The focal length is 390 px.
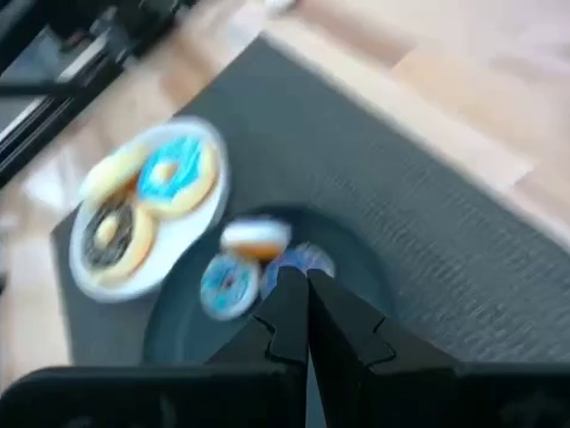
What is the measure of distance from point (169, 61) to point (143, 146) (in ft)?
0.61

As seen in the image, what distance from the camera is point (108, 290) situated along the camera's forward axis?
34.1cm

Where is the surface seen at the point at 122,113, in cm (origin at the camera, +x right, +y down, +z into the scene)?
(-22.5, -13.9, 52.6)

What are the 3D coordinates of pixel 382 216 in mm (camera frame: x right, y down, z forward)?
(70, 2, 282)

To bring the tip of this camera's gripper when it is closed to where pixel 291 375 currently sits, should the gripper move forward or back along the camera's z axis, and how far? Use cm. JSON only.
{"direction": "back", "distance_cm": 7.2}

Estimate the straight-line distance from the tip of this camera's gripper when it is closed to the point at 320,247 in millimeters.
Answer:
171

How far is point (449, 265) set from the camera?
0.25 meters

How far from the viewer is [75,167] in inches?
20.46

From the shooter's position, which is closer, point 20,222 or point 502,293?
point 502,293

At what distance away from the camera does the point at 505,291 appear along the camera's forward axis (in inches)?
8.91

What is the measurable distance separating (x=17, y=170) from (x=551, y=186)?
0.69 m

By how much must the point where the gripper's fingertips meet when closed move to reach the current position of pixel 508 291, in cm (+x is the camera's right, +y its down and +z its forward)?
(12.3, 2.5, 11.6)

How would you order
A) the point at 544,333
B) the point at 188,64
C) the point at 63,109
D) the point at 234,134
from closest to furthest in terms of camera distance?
the point at 544,333 < the point at 234,134 < the point at 188,64 < the point at 63,109

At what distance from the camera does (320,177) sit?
32.3 cm

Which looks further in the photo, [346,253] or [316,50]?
[316,50]

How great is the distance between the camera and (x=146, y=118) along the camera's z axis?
49.2cm

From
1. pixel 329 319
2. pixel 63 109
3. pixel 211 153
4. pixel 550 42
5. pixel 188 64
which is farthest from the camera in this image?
pixel 63 109

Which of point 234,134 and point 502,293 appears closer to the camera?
point 502,293

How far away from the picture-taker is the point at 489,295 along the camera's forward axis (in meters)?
0.23

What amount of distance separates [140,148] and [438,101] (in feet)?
0.95

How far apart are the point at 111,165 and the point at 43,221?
208mm

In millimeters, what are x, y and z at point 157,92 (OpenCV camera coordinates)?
(-171, -162, 509)

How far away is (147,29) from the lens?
562 millimetres

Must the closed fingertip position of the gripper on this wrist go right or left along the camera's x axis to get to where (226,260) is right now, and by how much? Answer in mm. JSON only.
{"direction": "left", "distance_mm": 52}

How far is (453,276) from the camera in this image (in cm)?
24.3

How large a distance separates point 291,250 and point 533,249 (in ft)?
0.49

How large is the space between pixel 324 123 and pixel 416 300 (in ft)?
0.58
